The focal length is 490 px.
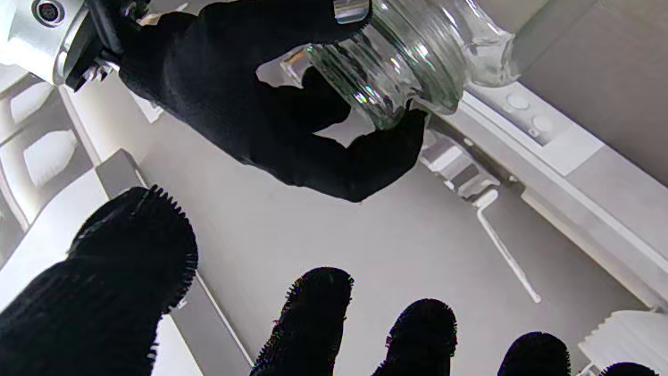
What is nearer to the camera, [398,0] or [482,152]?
[398,0]

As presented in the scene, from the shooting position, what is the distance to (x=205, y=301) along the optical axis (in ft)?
1.970

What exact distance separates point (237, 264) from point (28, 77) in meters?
0.632

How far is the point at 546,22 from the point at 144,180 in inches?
24.65

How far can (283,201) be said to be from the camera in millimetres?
624

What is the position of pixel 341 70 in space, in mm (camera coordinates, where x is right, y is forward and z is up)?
(4, 246, 59)

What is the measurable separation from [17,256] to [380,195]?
57.8 centimetres

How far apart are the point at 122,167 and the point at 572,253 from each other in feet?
2.041

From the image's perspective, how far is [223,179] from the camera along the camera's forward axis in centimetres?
67.2

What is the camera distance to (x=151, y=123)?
761 millimetres

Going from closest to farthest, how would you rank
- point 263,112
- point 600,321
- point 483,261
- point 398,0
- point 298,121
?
point 398,0
point 263,112
point 298,121
point 600,321
point 483,261

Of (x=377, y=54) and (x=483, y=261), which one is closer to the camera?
(x=377, y=54)

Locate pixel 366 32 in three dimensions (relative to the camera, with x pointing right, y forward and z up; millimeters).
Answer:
(15, 224, 71)

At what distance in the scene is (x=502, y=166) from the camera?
536mm

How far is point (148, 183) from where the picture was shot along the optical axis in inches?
28.27

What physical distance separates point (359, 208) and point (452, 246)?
121mm

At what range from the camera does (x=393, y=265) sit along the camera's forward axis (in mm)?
534

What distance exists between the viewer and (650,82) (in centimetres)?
36.0

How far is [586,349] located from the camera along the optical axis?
424mm

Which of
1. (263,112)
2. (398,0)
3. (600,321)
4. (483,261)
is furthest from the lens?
(483,261)

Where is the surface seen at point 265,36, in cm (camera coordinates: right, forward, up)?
(-2.9, 21.4, 6.5)

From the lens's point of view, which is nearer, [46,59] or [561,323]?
[46,59]

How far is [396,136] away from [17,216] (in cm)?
76.2
